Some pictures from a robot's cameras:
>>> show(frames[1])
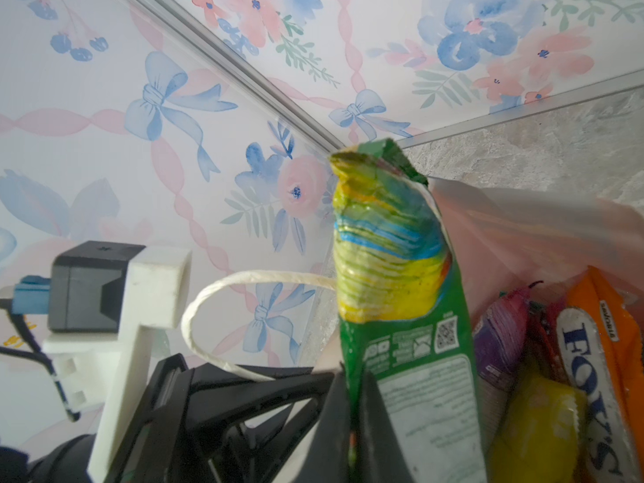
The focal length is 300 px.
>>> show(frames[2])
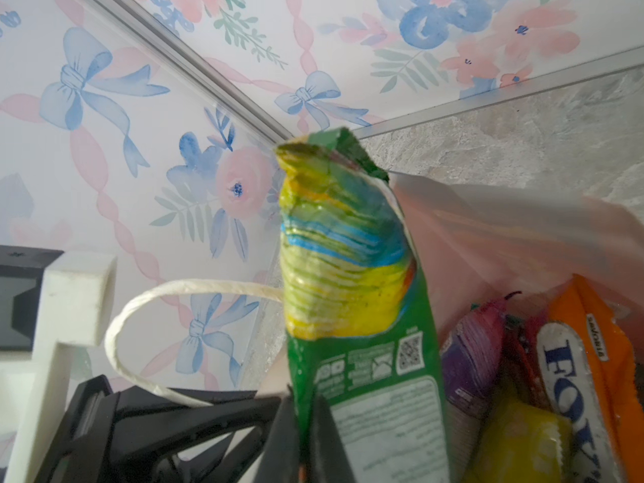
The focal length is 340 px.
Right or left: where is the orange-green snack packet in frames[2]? Right.
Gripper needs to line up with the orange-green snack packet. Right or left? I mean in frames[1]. Right.
